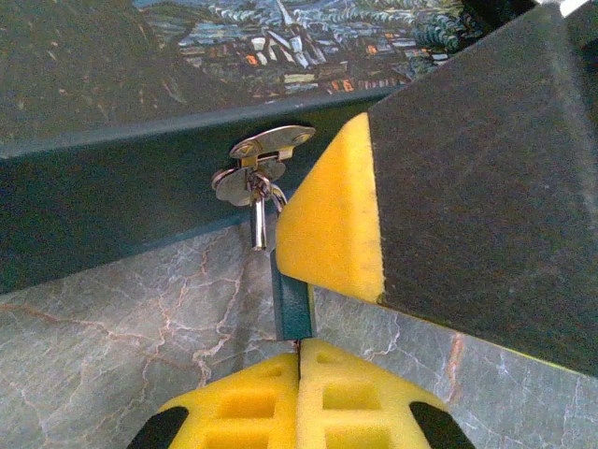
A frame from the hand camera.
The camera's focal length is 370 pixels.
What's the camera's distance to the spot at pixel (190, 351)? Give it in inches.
4.9
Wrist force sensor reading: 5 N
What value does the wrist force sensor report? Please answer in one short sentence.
The wrist force sensor reports 5 N.
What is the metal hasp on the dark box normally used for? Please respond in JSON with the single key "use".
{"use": "holding a lid or door shut"}
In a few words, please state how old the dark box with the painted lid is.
Its age cannot be determined.
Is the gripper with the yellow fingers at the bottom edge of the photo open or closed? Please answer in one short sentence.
The gripper at the bottom edge is closed.
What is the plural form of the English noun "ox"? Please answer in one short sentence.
The plural form of "ox" is "oxen".
